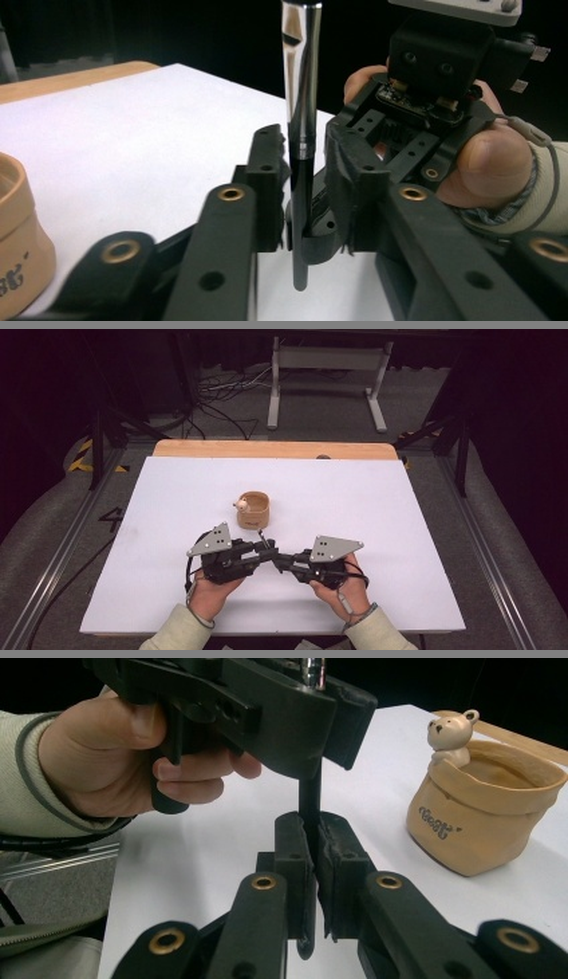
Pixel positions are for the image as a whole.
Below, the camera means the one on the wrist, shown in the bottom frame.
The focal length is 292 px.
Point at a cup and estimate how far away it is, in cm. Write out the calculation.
Pixel: (440, 820)
Opposite edges: (431, 855), (504, 744)
Size in the image = sqrt((504 - 431)^2 + (855 - 744)^2) = 133 px
Real size ≈ 10.0 cm
Depth = focal length * real size / size in the image = 292 * 10.0 / 133 = 22.0 cm
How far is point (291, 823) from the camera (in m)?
0.085
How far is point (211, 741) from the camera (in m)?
0.158
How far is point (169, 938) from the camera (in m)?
0.056
